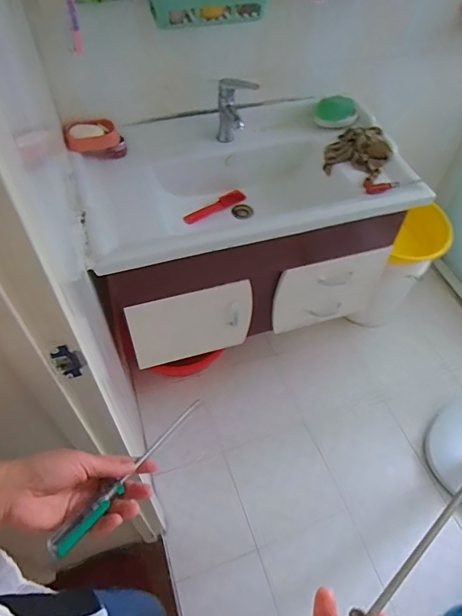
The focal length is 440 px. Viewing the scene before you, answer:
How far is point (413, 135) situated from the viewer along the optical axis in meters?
1.563

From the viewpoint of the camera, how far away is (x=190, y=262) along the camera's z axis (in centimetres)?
97.0

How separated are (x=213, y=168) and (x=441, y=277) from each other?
1014 millimetres

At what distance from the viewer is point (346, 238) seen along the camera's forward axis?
1.097m

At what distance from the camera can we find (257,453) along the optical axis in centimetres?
143.2

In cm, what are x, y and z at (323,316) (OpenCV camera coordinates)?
(28.2, 2.5, 133.5)

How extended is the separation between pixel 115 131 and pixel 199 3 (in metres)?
0.344

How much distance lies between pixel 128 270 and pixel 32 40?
505 millimetres

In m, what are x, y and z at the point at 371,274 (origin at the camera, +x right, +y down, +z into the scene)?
(0.405, -0.096, 1.259)

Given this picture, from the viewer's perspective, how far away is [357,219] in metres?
1.041

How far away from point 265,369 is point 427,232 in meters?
0.707

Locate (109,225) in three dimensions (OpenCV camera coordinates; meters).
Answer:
(-0.307, -0.208, 1.104)

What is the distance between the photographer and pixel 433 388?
5.277 ft

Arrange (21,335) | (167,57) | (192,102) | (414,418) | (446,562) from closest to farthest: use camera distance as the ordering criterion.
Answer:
(21,335)
(167,57)
(192,102)
(446,562)
(414,418)

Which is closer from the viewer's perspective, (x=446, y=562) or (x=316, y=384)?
(x=446, y=562)

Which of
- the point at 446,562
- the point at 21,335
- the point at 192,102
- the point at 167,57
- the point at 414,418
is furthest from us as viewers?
the point at 414,418

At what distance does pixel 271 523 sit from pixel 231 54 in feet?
4.346

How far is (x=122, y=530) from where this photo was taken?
121.3 cm

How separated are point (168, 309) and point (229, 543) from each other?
0.736 meters

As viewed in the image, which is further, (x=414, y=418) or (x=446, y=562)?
(x=414, y=418)

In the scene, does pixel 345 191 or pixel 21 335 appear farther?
pixel 345 191

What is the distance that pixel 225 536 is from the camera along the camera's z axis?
1308mm

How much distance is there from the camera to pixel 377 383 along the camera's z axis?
5.212 feet
